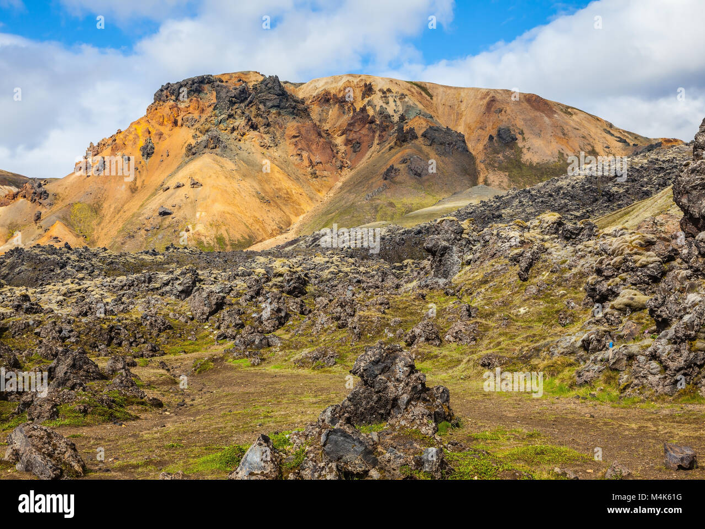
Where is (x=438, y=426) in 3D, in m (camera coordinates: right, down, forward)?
(5.19, 9.84, 26.76)

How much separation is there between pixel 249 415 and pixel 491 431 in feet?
62.6

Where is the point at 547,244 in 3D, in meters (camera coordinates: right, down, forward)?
(32.29, -3.32, 73.19)

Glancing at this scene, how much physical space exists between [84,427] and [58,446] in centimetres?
1467

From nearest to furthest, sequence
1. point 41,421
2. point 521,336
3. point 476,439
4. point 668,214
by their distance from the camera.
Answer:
point 476,439 < point 41,421 < point 521,336 < point 668,214

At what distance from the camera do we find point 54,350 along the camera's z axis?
6388 cm

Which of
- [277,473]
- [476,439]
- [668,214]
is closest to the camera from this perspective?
[277,473]

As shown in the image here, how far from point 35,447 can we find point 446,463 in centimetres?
1818

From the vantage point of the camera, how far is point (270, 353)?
75.9 m

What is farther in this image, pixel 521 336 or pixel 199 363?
pixel 199 363

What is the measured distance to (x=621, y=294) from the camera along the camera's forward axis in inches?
1758

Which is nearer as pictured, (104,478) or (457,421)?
(104,478)

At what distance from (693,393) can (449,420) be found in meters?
16.1

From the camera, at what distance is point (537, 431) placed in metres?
26.2

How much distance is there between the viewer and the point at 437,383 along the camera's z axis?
46987 millimetres

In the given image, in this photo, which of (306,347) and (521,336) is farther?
(306,347)

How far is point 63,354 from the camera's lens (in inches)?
2040

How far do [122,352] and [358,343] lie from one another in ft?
139

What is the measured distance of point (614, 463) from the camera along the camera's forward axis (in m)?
17.8

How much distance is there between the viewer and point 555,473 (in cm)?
1839

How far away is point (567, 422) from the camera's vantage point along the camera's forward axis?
28.7 meters

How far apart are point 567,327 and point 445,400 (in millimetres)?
26126

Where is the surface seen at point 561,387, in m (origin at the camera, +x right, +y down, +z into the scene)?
(18.18, 10.71, 38.48)
